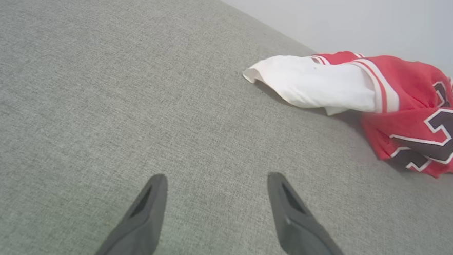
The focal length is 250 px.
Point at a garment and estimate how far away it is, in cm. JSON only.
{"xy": [437, 131], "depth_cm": 21.0}
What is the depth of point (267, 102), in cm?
24.3
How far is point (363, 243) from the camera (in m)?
0.187
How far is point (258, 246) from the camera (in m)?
0.164
